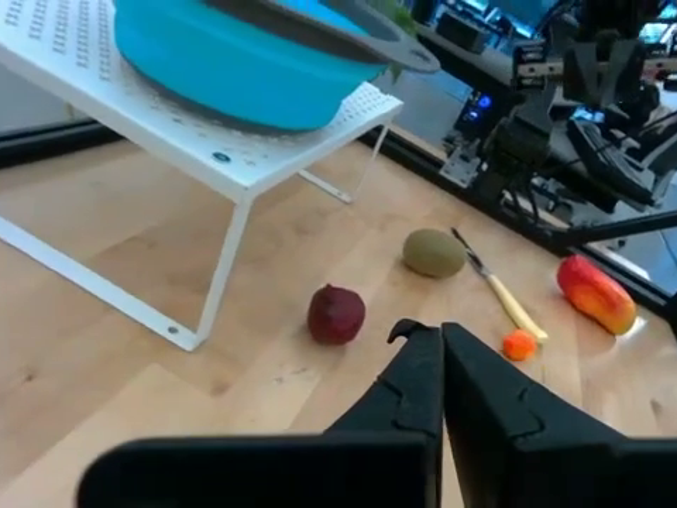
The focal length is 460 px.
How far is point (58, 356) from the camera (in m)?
0.263
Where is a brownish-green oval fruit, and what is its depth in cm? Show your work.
Position in the image: (433, 249)
Edges: (404, 253), (464, 253)
Size in pixels = 464 - 404 = 60 px
True size: about 6.9 cm
Depth = focal length * true size / size in pixels = 460 * 6.9 / 60 = 52.9 cm
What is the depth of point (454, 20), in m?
1.151
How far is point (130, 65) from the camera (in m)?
0.282
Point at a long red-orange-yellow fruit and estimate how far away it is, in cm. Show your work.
Position in the image: (595, 294)
Edges: (560, 267), (632, 323)
Size in pixels = sqrt((632 - 560)^2 + (323 - 267)^2) = 91 px
True size: about 11.4 cm
Depth = focal length * true size / size in pixels = 460 * 11.4 / 91 = 57.6 cm
